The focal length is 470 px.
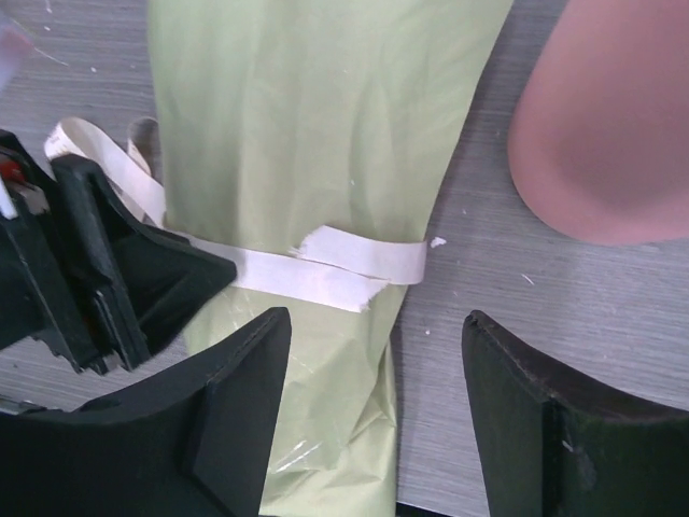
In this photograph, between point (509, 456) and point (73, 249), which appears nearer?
point (509, 456)

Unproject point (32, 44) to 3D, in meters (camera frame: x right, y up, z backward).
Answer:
(-0.255, 0.176, -0.404)

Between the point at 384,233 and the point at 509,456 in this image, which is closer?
the point at 509,456

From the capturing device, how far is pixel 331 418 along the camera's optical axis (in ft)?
1.019

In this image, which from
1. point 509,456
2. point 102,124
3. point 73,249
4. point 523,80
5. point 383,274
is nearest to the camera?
point 509,456

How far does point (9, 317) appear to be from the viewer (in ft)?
0.629

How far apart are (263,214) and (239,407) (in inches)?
8.53

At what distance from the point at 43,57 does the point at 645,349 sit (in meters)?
0.507

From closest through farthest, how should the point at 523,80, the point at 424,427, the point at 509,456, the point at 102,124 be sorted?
the point at 509,456
the point at 523,80
the point at 424,427
the point at 102,124

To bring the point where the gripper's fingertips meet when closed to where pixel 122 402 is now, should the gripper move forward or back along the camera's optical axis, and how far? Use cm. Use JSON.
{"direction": "back", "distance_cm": 7.1}

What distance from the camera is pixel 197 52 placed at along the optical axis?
0.943 feet

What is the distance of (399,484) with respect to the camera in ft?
1.090

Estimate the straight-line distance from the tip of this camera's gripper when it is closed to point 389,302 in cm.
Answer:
12.9

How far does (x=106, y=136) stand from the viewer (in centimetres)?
38.3

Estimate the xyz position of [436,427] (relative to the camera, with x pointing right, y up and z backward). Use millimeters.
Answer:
(66, -119, -322)

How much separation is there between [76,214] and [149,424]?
15.8 centimetres

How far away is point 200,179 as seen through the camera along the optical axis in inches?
12.03

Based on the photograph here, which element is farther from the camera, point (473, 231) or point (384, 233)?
point (473, 231)

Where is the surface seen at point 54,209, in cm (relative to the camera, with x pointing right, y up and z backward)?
(-11.8, 2.0, -20.0)

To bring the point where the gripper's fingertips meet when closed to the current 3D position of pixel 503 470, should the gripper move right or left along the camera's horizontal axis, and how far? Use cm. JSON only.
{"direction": "right", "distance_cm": 2.5}

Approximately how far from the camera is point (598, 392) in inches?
3.05

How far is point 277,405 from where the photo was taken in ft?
0.440

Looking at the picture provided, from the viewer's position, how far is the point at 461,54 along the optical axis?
25.9 cm

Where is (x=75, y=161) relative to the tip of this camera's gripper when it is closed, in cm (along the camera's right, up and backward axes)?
(-11.2, 5.7, -3.8)

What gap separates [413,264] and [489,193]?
0.265 feet

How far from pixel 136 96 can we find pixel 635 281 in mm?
388

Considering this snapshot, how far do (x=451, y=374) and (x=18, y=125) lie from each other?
0.407 metres
